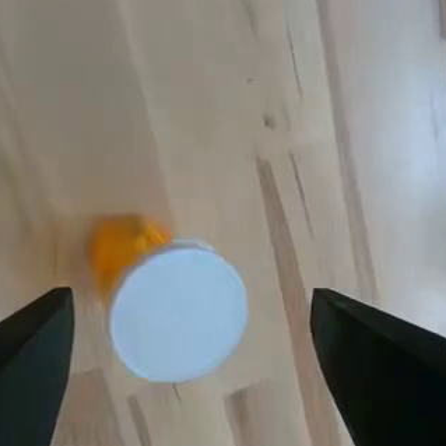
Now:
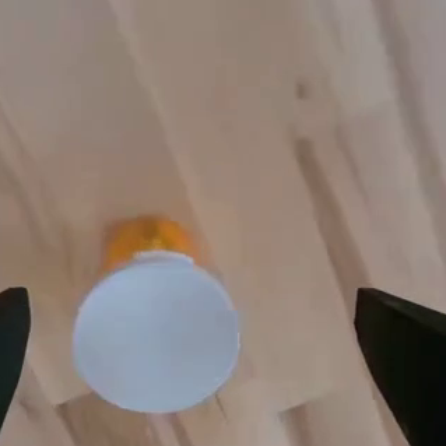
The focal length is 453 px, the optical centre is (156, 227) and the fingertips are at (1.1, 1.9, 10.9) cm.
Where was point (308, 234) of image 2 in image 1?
[261, 241]
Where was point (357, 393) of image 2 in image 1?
[287, 380]
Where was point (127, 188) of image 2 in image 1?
[114, 188]
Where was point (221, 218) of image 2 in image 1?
[192, 222]
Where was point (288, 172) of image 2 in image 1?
[250, 186]
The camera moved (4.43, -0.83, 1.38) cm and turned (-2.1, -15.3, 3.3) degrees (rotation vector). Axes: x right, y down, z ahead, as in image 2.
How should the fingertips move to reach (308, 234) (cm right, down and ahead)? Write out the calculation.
In image 1: (261, 241)
Lens distortion: small
Without the rotation = (261, 241) rotated by (2.1, 15.3, -3.3) degrees = (401, 214)
Shift in x = 401 - 308 = 93 px
Pixels from centre = 401 - 156 = 245 px
Depth = (focal length * move right - pixels from centre * move ahead) / shift = (453 * 4.43 - 245 * 1.38) / 93 = (2006.79 - 338.1) / 93 = 1668.69 / 93 = 17.9 cm
Right of the camera = (x - centre x) * depth / focal length = (308 - 156) * 17.9 / 453 = 6.0 cm
Down from the camera = (y - centre y) * depth / focal length = (234 - 227) * 17.9 / 453 = 0.3 cm
From the fingertips = (right, down, depth) - fingertips = (6.0, 0.3, 17.9) - (1.1, 1.9, 10.9) = (4.9, -1.6, 7.0) cm
Between the fingers? no
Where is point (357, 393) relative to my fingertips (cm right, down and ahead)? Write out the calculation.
In image 1: (287, 380)
Lens distortion: small
Without the rotation = (287, 380) rotated by (2.1, 15.3, -3.3) degrees = (440, 367)
Shift in x = 440 - 357 = 83 px
Pixels from centre = 440 - 156 = 284 px
Depth = (focal length * move right - pixels from centre * move ahead) / shift = (453 * 4.43 - 284 * 1.38) / 83 = (2006.79 - 391.92) / 83 = 1614.87 / 83 = 19.5 cm
Right of the camera = (x - centre x) * depth / focal length = (357 - 156) * 19.5 / 453 = 8.7 cm
Down from the camera = (y - centre y) * depth / focal length = (393 - 227) * 19.5 / 453 = 7.1 cm
From the fingertips = (right, down, depth) - fingertips = (8.7, 7.1, 19.5) - (1.1, 1.9, 10.9) = (7.6, 5.2, 8.6) cm
Between the fingers? no
